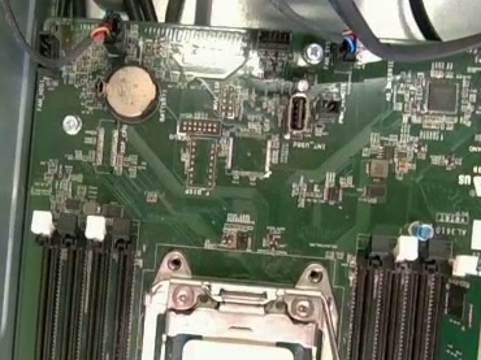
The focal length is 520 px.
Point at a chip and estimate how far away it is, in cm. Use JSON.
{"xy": [443, 91], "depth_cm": 20.2}
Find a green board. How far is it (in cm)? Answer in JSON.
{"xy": [209, 178], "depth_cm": 20.7}
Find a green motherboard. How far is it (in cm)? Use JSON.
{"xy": [252, 156], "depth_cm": 20.6}
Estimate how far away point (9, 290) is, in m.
0.204
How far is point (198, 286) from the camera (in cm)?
20.1
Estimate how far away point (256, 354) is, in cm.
19.7
